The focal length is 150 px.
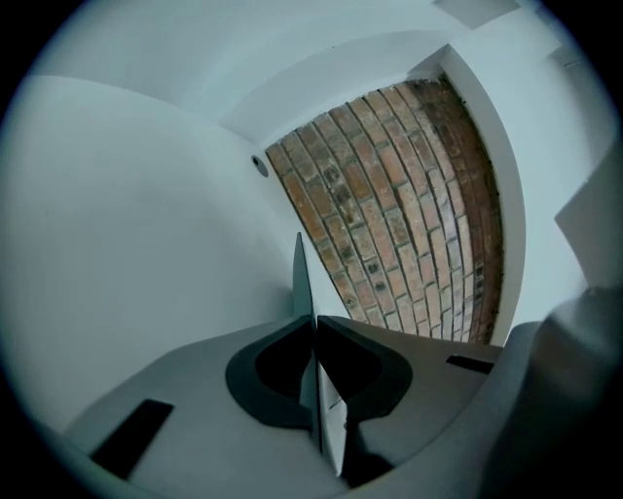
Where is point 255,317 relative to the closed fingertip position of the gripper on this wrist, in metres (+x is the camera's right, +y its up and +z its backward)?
(-0.077, -0.033, -0.054)

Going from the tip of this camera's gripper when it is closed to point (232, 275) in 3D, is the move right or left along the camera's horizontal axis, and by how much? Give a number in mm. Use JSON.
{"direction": "left", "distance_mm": 102}

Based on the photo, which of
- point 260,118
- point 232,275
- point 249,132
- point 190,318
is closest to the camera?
point 190,318

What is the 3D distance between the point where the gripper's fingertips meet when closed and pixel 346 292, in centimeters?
42.9

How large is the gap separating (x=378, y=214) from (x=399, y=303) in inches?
13.50

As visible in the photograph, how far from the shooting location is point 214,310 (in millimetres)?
122

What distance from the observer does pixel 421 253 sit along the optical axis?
42.3 cm

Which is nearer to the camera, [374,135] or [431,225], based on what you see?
[374,135]

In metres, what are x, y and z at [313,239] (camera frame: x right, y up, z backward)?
(0.005, 0.024, -0.473)

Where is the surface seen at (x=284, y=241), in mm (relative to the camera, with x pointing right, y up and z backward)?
(-60, 12, -317)

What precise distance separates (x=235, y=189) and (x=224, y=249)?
11.9 centimetres

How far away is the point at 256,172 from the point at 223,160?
0.350 feet

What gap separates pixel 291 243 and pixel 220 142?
0.856 feet

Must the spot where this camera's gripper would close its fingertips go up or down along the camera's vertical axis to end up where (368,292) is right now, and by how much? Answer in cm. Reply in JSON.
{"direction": "down", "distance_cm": 11.2}

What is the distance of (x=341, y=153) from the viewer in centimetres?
38.5

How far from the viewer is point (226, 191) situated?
0.659 ft

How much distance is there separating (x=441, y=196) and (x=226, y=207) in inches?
22.25

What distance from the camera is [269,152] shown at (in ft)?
1.370

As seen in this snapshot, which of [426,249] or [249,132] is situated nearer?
[249,132]

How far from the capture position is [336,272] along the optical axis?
0.492 m

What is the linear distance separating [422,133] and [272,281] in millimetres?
574

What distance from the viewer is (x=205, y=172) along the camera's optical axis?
17.2 cm

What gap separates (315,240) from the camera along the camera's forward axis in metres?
0.473

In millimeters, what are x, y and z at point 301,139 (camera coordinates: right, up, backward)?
(-34, 326, -391)

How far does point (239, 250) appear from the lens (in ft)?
0.612

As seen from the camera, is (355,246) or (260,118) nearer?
(260,118)

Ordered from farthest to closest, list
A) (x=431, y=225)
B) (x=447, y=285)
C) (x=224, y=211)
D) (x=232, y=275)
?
1. (x=447, y=285)
2. (x=431, y=225)
3. (x=224, y=211)
4. (x=232, y=275)
